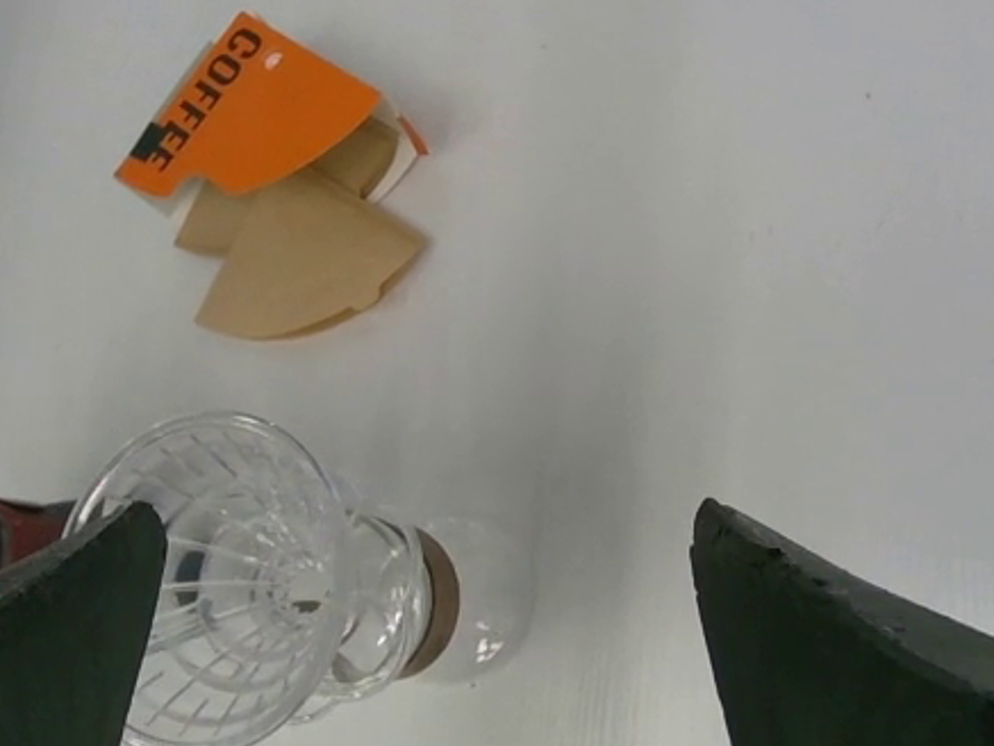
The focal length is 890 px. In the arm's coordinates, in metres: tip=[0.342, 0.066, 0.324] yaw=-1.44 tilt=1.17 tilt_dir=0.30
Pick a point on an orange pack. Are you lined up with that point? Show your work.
Orange pack: at (244, 105)
Where the gripper would land, going straight down: (665, 604)
Error right in the picture ≈ -0.212 m
Error up in the picture ≈ 0.278 m
Picture right, in the arm's axes = (cos(yaw), sin(yaw)) = (cos(-1.44), sin(-1.44)) = (0.130, -0.991)
Picture up, in the arm's axes = (-sin(yaw), cos(yaw)) = (0.991, 0.130)
Move = error right × picture right + error up × picture up = -0.212 × (0.130, -0.991) + 0.278 × (0.991, 0.130) = (0.248, 0.246) m
New position = tip + move = (0.342, 0.066) + (0.248, 0.246) = (0.590, 0.312) m
Length of the move = √(0.248² + 0.246²) = 0.349 m
Lined up (within 0.02 m)? 0.349 ≥ 0.02, so no
